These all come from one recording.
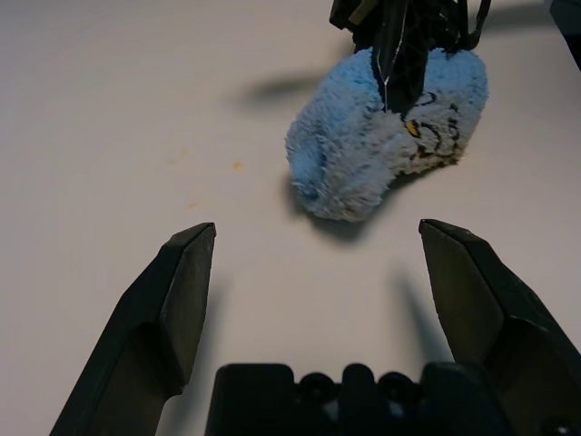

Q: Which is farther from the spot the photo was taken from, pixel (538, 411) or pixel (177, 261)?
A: pixel (177, 261)
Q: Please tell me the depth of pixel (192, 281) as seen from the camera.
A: ~10.6cm
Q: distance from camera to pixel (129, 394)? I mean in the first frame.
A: ~7.5cm
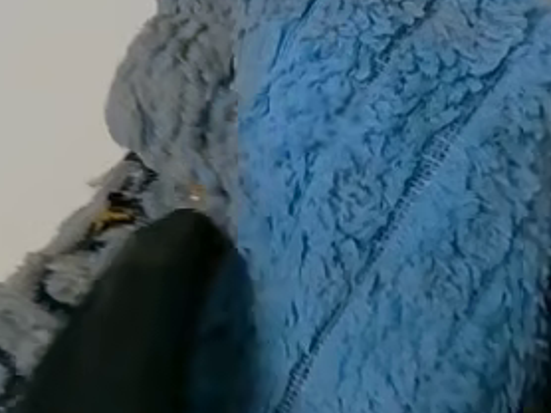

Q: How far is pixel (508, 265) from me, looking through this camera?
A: ~9.2cm
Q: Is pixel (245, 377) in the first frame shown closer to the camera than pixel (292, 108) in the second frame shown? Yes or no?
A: yes
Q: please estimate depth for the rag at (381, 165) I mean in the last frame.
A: ~9.3cm
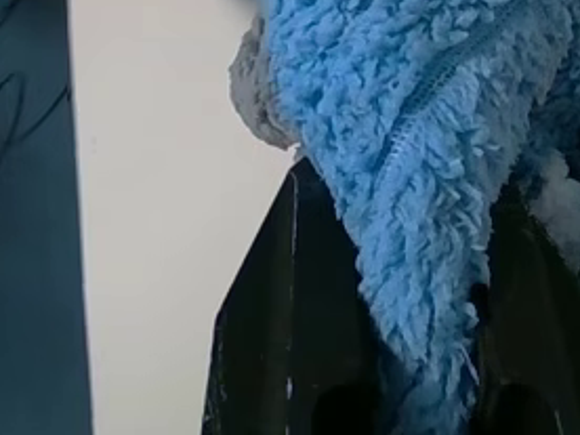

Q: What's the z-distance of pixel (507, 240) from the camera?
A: ~9.3cm
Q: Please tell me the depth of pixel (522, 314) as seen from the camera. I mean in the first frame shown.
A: ~8.0cm
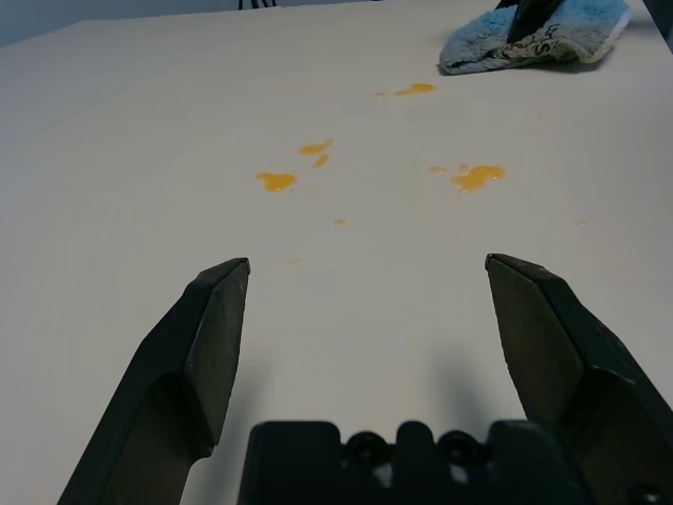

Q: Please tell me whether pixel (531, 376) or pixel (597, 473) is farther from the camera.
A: pixel (531, 376)
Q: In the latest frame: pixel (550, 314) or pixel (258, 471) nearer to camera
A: pixel (258, 471)
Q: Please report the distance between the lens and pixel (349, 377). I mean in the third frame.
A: ~8.1cm
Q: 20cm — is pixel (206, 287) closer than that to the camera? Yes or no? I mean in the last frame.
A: yes
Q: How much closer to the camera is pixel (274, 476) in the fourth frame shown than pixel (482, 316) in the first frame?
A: 2.8cm
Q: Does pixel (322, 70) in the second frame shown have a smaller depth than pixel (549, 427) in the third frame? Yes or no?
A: no
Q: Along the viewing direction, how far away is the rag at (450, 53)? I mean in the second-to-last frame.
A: ~9.1cm
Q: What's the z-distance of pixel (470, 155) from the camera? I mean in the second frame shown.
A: ~9.4cm
